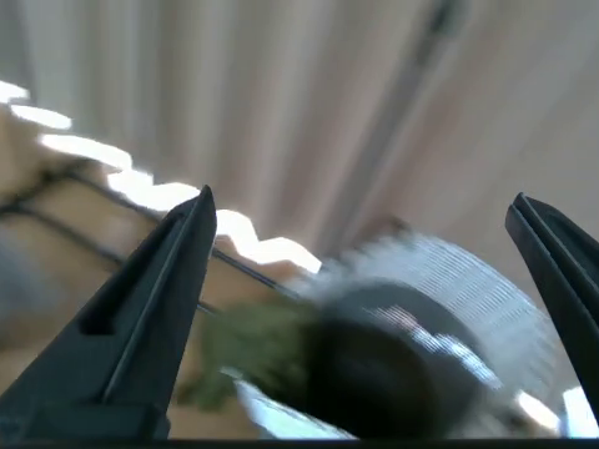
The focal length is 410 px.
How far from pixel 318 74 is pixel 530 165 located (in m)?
0.448

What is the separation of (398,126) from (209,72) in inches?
16.17

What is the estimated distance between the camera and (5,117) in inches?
46.18

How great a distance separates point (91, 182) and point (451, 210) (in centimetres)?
90.5

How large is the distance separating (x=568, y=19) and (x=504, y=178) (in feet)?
1.005

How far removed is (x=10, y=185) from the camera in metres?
1.048

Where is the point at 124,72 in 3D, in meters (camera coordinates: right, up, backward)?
(-0.389, 0.340, -0.949)

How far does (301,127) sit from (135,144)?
473 mm

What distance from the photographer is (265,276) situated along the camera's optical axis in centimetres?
105.3

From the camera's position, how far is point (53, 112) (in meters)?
1.146

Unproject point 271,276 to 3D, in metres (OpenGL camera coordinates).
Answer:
(-0.068, -0.132, -1.060)

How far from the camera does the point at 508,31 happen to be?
61.8 centimetres

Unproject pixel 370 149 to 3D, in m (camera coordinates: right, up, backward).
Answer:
(0.152, 0.160, -0.857)

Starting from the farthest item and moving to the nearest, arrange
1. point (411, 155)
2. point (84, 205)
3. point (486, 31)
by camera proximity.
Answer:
point (84, 205)
point (411, 155)
point (486, 31)

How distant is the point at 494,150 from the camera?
75.9 centimetres

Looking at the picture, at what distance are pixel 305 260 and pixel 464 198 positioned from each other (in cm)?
45.8

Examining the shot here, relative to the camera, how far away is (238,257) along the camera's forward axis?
107.3 centimetres

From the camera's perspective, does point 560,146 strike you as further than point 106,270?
No

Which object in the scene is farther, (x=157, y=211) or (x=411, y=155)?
(x=157, y=211)

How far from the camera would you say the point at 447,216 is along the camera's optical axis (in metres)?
0.901

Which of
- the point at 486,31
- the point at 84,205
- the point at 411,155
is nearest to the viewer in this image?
the point at 486,31

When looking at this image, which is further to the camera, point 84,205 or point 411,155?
point 84,205

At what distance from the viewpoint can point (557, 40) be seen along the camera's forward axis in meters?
0.602
